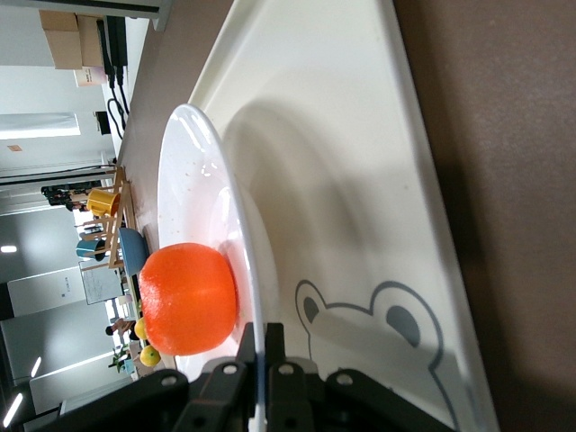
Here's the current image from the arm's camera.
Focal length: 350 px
Operator: Does the orange @ 186,281 span less than 20 mm in width? (yes/no)
Robot: no
Operator: which way must the orange @ 186,281 travel sideways to end up centred in the photo?
Robot: right
Operator: with the orange @ 186,281 as reference, is the white plate @ 201,207 up or down in the image
Robot: up
